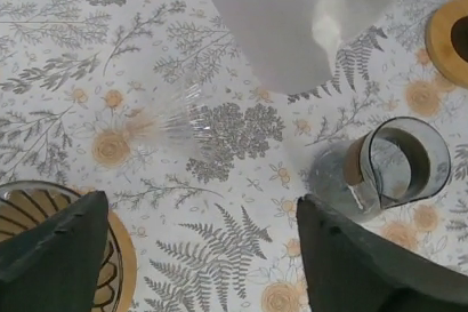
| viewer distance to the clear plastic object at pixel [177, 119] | 19.3 inches |
